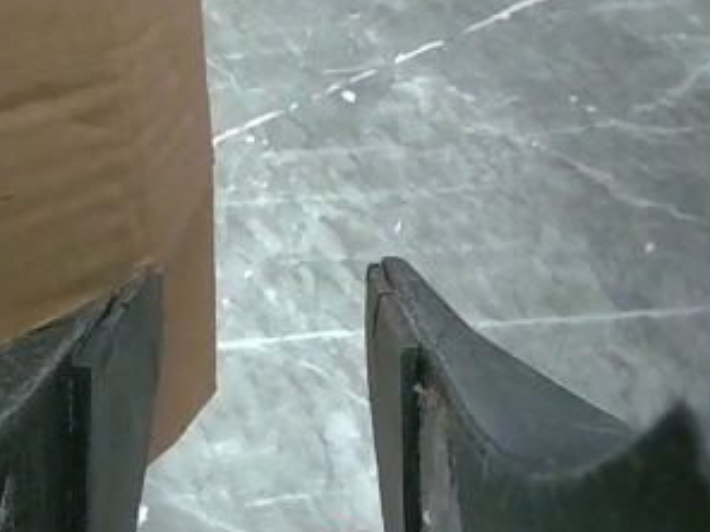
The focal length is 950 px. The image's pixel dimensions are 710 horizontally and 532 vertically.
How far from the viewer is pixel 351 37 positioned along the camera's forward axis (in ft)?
1.773

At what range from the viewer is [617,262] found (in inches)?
18.46

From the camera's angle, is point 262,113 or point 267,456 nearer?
point 267,456

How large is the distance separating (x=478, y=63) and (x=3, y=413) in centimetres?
47.0

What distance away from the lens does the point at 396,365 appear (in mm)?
106

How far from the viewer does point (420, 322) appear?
11.2 centimetres

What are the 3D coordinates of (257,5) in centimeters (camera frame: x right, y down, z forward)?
(-5.9, -15.8, 55.7)

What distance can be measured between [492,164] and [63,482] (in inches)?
16.74

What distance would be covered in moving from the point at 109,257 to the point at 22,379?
6.0cm

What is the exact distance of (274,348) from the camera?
1.532ft

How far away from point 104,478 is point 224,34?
18.69 inches

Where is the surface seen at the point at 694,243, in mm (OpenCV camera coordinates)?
(164, -12, 469)

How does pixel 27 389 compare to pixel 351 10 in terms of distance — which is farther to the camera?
pixel 351 10

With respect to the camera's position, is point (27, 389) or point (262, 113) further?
point (262, 113)

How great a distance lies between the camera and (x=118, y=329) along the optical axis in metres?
0.114

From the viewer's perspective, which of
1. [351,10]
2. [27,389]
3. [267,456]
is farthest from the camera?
[351,10]

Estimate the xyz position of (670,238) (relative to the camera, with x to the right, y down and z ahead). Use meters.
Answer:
(0.154, -0.014, 0.471)

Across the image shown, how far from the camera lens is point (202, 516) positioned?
1.433 ft

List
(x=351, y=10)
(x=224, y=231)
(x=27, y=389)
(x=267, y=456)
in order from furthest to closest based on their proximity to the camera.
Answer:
(x=351, y=10) > (x=224, y=231) > (x=267, y=456) > (x=27, y=389)

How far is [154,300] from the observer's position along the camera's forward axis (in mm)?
143

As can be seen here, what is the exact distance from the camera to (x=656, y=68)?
1.680 feet

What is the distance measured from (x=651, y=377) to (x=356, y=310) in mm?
139

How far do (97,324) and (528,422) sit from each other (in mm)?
54
